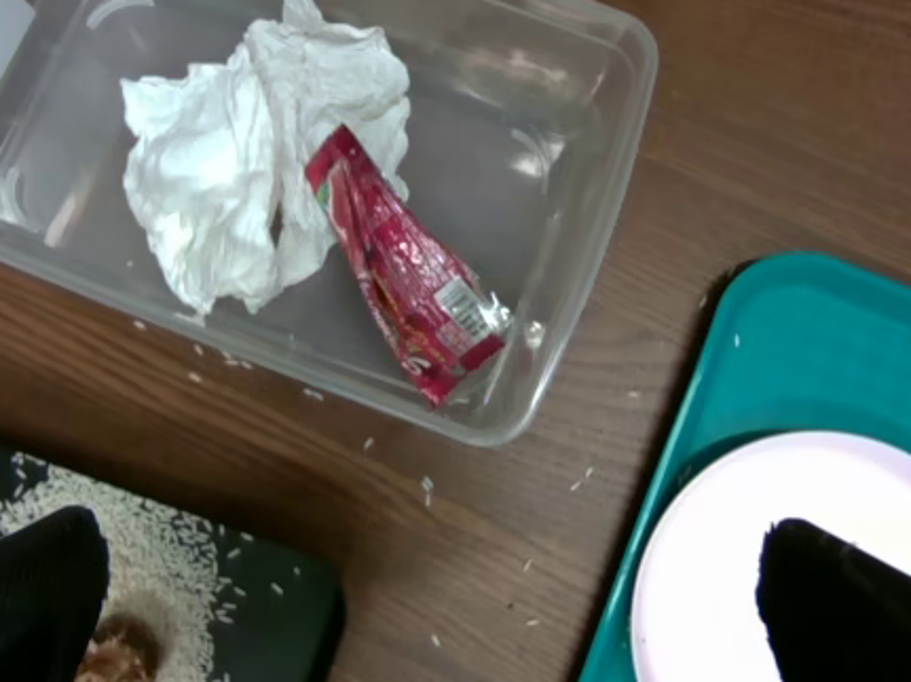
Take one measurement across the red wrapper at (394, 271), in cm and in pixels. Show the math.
Real span ≈ 12.8 cm
Endpoints: (307, 172), (477, 366)
Span in the image = √((477 - 307)² + (366 - 172)²) = 258 px
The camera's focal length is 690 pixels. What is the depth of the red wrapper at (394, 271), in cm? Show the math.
Depth = focal length × real span / span in the image = 690 × 12.8 / 258 = 34.2 cm
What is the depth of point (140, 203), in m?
0.354
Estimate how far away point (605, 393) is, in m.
0.360
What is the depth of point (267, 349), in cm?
35.6
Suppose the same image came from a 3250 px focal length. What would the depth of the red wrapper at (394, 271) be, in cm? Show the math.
Depth = focal length × real span / span in the image = 3250 × 12.8 / 258 = 161.2 cm
